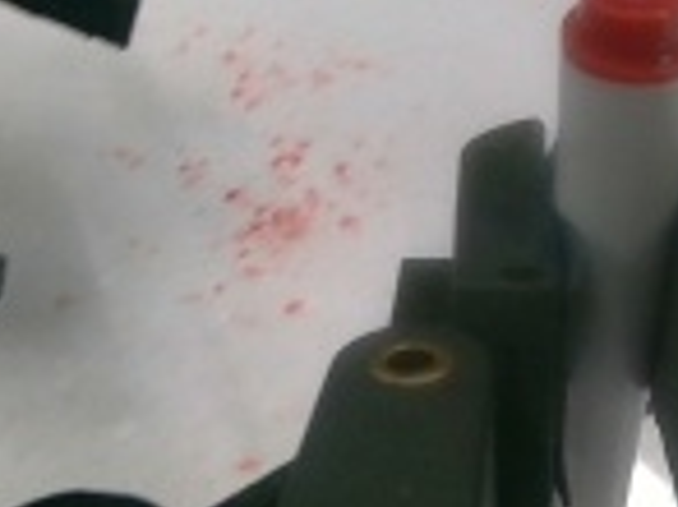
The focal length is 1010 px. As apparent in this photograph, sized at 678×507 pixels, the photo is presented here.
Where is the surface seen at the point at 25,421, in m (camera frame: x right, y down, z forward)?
(-0.066, 0.036, 0.235)

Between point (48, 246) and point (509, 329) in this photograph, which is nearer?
point (509, 329)

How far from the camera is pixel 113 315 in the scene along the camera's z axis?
0.255 metres

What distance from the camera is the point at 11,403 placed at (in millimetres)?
240

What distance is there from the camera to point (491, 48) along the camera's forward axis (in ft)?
1.065

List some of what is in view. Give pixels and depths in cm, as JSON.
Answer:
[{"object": "red-capped marker", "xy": [615, 200], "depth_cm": 8.2}]

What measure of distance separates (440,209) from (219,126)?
80 millimetres

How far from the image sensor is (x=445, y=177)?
0.908 feet

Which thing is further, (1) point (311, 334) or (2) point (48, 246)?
(2) point (48, 246)

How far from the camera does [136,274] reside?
10.45 inches

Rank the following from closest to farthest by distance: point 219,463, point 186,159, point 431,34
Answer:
1. point 219,463
2. point 186,159
3. point 431,34

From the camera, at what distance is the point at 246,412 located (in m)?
0.226

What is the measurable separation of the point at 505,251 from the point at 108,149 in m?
0.245

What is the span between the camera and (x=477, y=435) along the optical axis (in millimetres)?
64

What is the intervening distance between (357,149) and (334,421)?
0.752ft

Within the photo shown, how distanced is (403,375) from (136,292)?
0.197 metres

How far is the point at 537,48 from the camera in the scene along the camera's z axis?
321 millimetres

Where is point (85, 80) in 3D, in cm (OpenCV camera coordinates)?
(-8.1, -5.7, 34.2)
